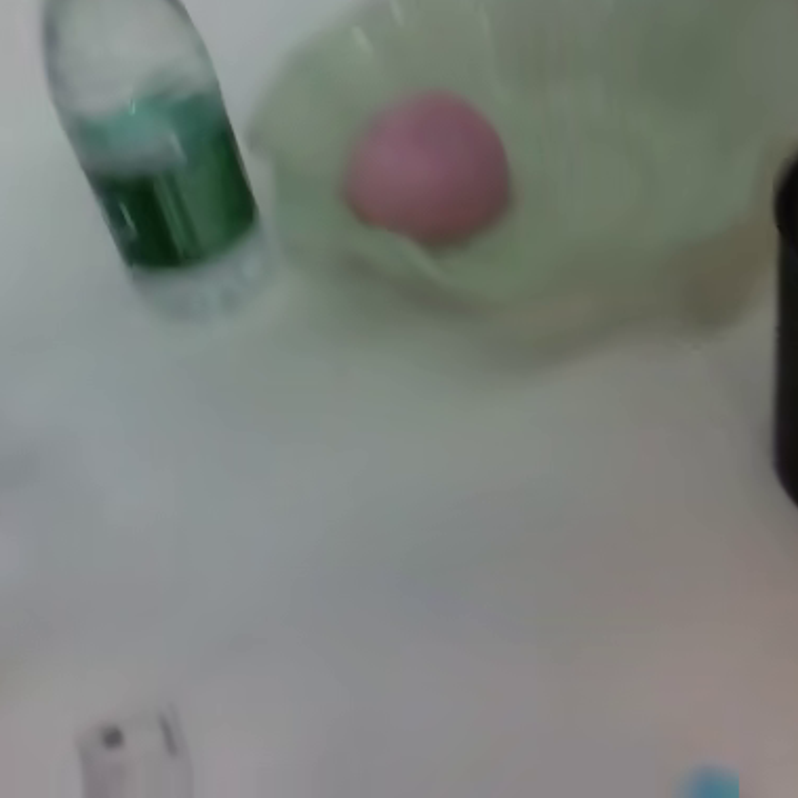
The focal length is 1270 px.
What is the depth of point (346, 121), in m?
0.536
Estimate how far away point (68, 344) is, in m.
0.524
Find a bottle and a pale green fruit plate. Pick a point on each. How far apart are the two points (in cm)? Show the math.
Bottle: at (133, 83), depth ≈ 43.9 cm
Pale green fruit plate: at (643, 83), depth ≈ 54.3 cm
Offset across the image ≈ 20.5 cm
Depth offset = 54.3 - 43.9 = 10.4 cm
Total distance = √(offset across the image² + depth offset²) = √(20.5² + 10.4²) = 23.0 cm
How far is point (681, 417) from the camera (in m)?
0.418
